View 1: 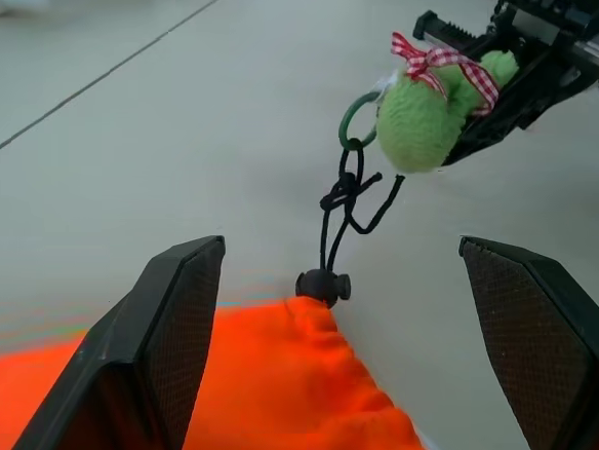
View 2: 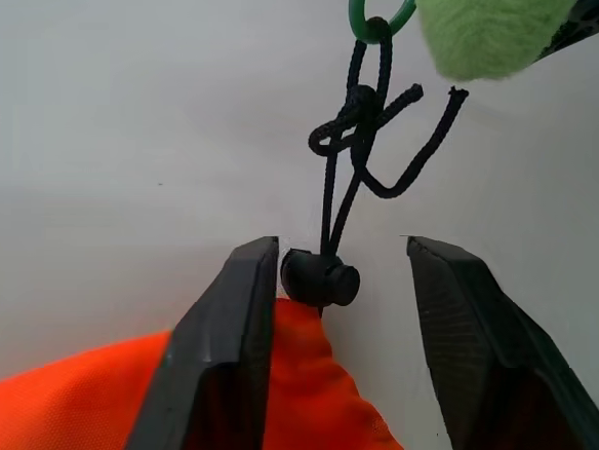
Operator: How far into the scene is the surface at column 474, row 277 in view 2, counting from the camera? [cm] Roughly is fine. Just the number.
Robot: 7
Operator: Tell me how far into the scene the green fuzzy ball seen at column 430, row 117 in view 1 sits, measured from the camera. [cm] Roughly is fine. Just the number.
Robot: 13
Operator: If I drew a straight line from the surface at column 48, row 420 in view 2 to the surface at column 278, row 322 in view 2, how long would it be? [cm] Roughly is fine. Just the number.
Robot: 5
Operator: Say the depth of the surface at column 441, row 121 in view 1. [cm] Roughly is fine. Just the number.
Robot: 13
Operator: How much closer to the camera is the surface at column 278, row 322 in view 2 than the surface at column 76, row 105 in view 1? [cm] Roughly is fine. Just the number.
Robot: 12
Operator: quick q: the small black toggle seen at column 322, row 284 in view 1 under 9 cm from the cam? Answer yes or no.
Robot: No
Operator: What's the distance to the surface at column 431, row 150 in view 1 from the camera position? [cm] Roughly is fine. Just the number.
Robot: 14
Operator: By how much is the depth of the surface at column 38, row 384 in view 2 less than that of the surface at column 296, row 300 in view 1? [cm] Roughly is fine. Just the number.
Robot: 7
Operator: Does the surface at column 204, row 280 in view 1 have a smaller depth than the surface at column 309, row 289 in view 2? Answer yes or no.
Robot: Yes
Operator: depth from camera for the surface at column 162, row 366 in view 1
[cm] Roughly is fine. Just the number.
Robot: 6
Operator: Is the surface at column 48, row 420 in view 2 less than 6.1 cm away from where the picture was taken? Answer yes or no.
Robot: No
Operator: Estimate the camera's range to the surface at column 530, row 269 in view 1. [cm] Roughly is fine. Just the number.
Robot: 8
